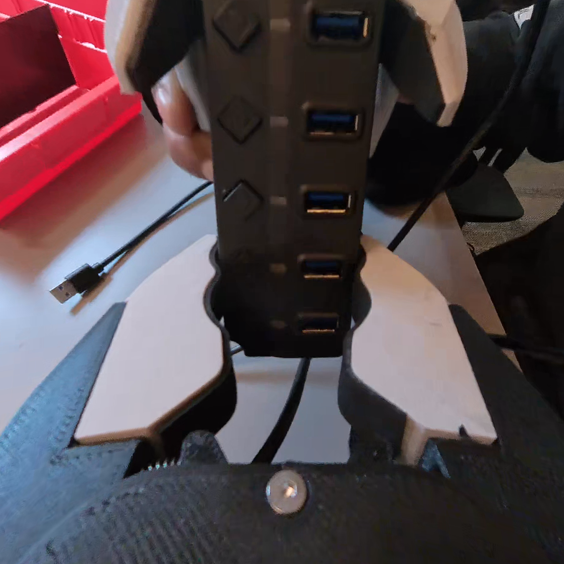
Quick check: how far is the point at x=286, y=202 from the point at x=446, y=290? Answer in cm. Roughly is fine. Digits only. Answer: 22
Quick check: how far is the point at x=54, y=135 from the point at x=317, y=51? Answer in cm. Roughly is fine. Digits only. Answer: 27
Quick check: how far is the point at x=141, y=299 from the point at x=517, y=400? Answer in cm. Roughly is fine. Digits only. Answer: 9
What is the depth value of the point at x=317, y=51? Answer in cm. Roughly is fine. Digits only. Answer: 8
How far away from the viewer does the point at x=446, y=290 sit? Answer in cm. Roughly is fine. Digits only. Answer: 27
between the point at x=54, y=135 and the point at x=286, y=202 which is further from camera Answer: point at x=54, y=135
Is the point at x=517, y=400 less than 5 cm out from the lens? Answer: No
